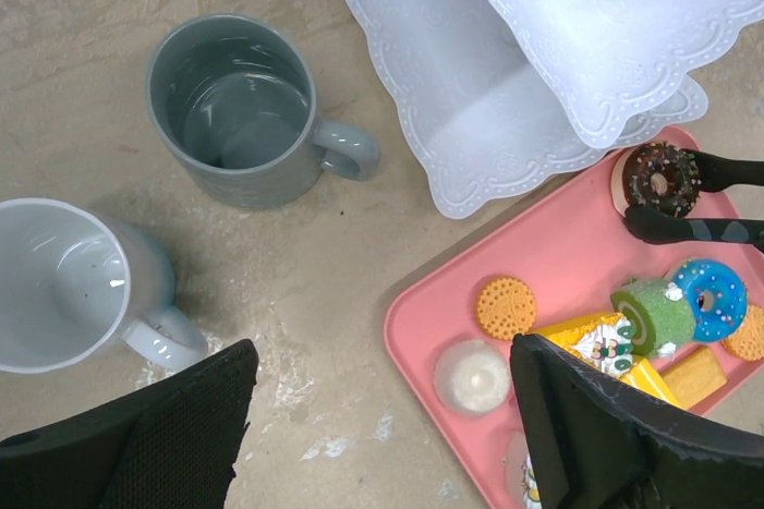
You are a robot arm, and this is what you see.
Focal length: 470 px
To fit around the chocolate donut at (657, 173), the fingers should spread seventy-one millimetres.
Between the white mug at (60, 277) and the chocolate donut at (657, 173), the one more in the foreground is the white mug.
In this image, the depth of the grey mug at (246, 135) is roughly three hundred thirty-one millimetres.
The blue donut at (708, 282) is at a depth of three hundred sixty-three millimetres.
